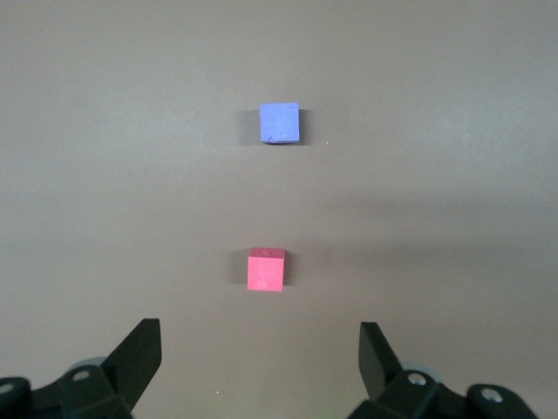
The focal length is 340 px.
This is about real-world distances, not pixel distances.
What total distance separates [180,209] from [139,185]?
0.086 metres

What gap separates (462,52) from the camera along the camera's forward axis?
1.838ft

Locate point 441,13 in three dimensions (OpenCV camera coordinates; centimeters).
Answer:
(26.3, -32.9, 55.1)

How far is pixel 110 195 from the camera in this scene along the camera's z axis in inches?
24.31

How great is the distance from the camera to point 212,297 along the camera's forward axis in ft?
2.109

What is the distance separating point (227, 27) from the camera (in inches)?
22.24

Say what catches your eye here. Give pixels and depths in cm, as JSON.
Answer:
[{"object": "purple-blue cube", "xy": [279, 122], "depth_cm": 53.1}, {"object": "pinkish-red cube", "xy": [265, 271], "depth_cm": 57.0}]

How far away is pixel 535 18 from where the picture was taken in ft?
1.801

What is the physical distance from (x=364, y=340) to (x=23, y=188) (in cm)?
70.5

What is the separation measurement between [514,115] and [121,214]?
2.353ft

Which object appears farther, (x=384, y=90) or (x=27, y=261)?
(x=27, y=261)

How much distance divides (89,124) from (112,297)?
0.325 m

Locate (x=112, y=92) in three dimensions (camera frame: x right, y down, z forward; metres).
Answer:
(-0.296, -0.212, 0.587)

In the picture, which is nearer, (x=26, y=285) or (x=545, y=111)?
(x=545, y=111)

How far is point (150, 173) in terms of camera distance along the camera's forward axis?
1.997 ft

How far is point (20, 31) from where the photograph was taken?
1.890 feet

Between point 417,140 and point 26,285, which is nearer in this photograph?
point 417,140

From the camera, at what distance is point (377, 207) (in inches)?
23.86
